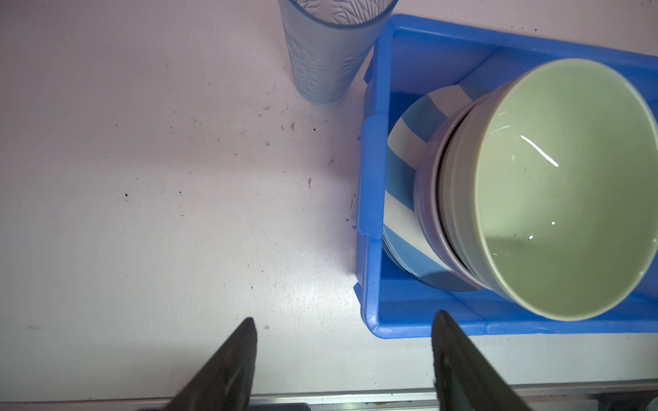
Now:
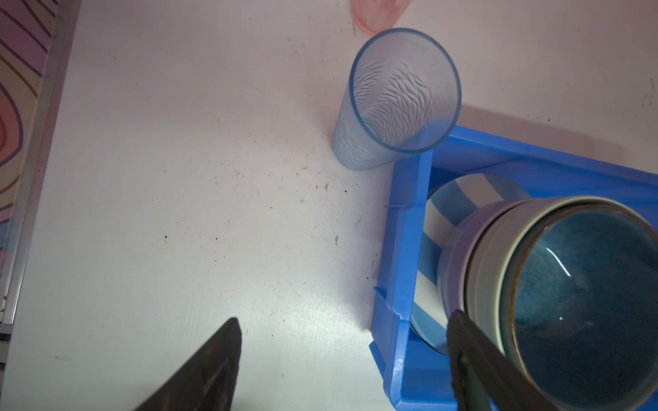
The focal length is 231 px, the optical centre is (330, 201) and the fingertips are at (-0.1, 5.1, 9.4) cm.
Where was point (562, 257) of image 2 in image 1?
[543, 143]
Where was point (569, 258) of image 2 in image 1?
[551, 144]
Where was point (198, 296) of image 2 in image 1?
[169, 254]
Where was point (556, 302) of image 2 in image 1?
[543, 202]
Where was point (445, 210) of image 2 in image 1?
[415, 126]
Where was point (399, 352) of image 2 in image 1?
[372, 273]
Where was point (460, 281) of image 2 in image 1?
[431, 196]
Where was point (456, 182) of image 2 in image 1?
[429, 96]
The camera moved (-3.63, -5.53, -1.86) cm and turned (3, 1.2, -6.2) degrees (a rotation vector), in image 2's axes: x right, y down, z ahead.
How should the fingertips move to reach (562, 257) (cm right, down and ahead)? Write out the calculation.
In image 1: (543, 143)
Lens distortion: small, but non-square pixels can throw off triangulation
Depth: about 21.7 cm
Right of the camera: about 21.8 cm
Down from the camera: about 4.9 cm
Offset = (right, down, depth) - fingertips = (21.8, 4.9, 21.7) - (-0.1, 5.1, 9.4) = (21.9, -0.2, 12.3) cm
If I closed now, would that point be between the fingertips? no
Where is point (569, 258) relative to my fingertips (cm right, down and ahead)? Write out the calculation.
In image 1: (551, 144)
Lens distortion: small, but non-square pixels can throw off triangulation
Depth: about 21.4 cm
Right of the camera: about 22.2 cm
Down from the camera: about 5.0 cm
Offset = (right, down, depth) - fingertips = (22.2, 5.0, 21.4) - (-0.1, 5.1, 9.4) = (22.3, -0.1, 12.0) cm
If I closed now, would that point be between the fingertips? no
